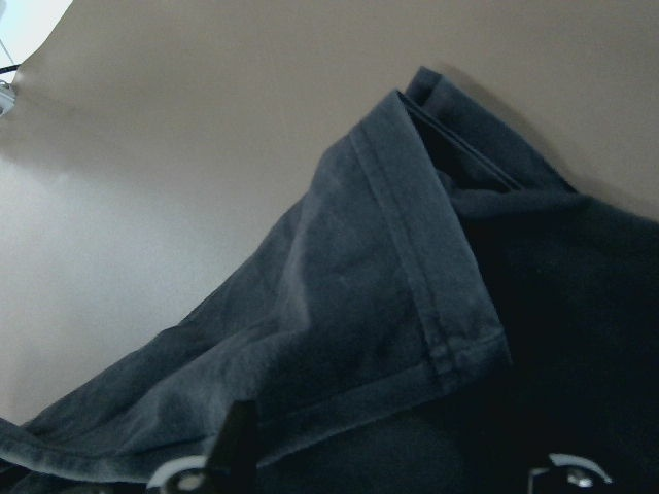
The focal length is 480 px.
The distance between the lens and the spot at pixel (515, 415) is 0.147 meters.
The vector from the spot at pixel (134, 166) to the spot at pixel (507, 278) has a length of 0.269 meters.
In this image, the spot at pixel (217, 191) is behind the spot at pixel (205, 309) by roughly 0.050 meters.
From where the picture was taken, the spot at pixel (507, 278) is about 0.166 meters away.
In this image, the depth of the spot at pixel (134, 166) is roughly 0.334 meters.
